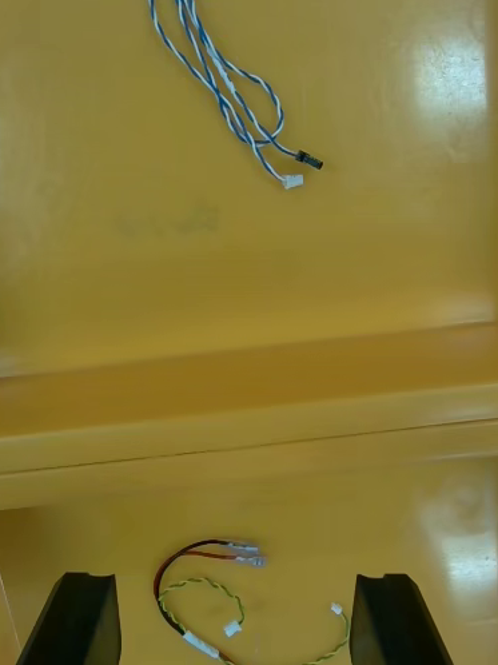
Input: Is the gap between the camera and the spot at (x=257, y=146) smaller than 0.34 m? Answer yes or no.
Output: Yes
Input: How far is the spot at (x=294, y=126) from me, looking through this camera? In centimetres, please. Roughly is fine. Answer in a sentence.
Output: In this image, the depth of the spot at (x=294, y=126) is roughly 23 cm.
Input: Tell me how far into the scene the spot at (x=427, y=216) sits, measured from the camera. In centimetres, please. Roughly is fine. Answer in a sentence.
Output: In camera coordinates, the spot at (x=427, y=216) has a depth of 24 cm.
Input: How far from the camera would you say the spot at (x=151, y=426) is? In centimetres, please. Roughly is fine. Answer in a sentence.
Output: The z-distance from the camera to the spot at (x=151, y=426) is 20 cm.
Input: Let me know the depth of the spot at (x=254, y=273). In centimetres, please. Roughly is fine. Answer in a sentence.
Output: From the viewpoint of this photo, the spot at (x=254, y=273) is 25 cm away.
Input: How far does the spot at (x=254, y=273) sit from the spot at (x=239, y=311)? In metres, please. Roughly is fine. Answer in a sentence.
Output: In the real scene, the spot at (x=239, y=311) and the spot at (x=254, y=273) are separated by 0.02 m, point to point.
